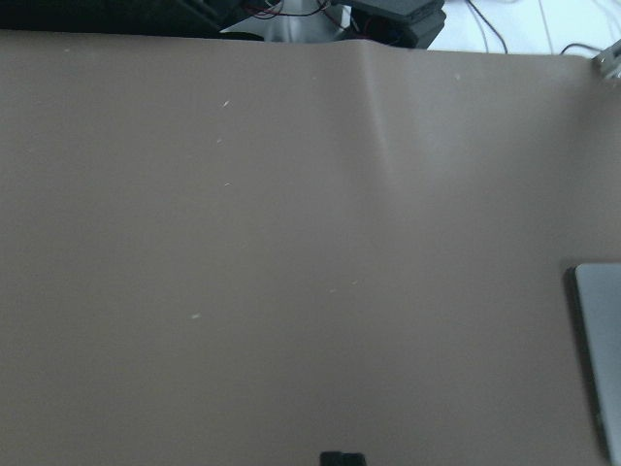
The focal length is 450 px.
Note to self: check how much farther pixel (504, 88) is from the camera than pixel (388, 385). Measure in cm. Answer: My estimate is 10.9 cm.
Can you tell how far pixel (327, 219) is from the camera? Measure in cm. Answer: Close to 45.6 cm.
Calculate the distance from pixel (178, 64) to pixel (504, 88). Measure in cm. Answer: Just about 37.6 cm.
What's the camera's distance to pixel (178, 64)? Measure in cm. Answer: Roughly 45.8 cm.
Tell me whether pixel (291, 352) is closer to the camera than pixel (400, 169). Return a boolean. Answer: true
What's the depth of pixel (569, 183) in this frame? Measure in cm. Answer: 53.0 cm.
